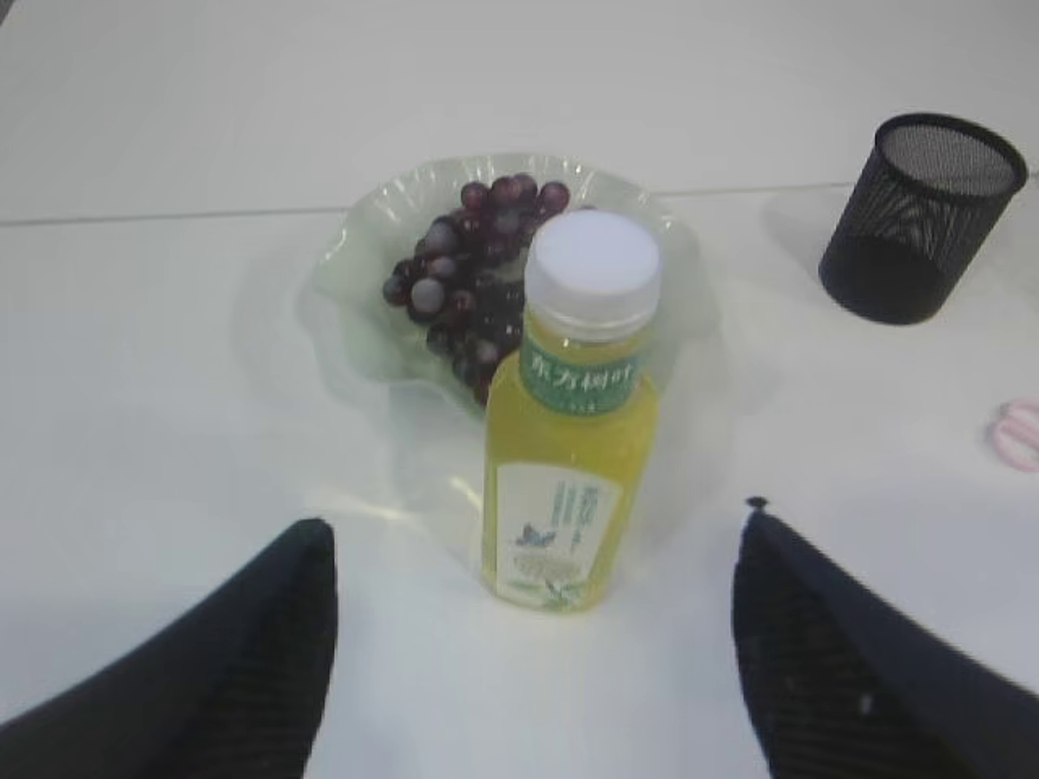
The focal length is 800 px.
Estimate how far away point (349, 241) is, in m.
0.46
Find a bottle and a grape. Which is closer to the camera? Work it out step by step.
Bottle: pixel (572, 406), depth ≈ 26.1 cm
Grape: pixel (474, 193), depth ≈ 46.0 cm
Compare the depths: 26.1 < 46.0
Closer to the camera: bottle
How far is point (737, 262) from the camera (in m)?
0.54
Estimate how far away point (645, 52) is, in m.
0.70
